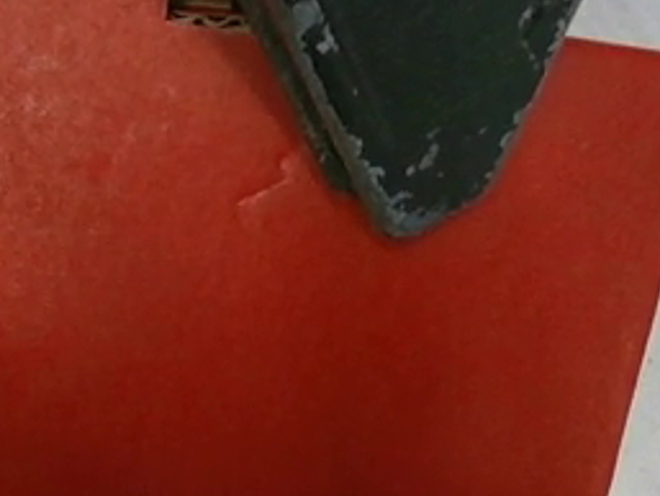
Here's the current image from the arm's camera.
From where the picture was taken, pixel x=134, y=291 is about 98mm away.
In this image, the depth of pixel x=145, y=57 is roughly 96mm.
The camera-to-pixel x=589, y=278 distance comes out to 102mm.
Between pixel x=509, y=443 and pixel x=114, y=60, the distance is 54mm.
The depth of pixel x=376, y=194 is 96mm.
